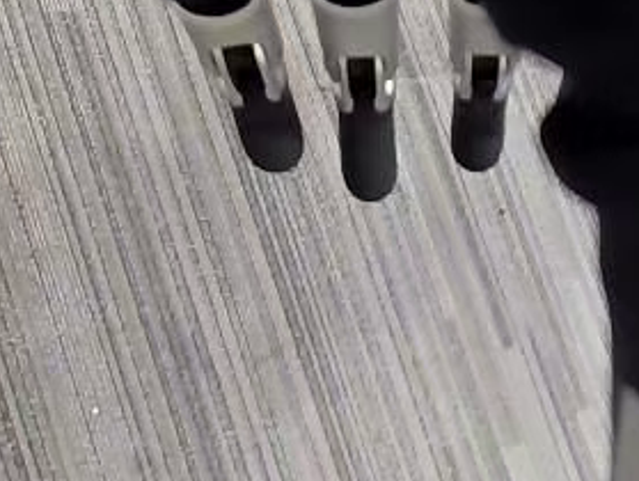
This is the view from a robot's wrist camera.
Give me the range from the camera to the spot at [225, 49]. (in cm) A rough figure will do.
14 cm

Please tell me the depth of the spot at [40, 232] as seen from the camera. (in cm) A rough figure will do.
57 cm

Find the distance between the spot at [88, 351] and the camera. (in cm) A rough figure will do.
57 cm

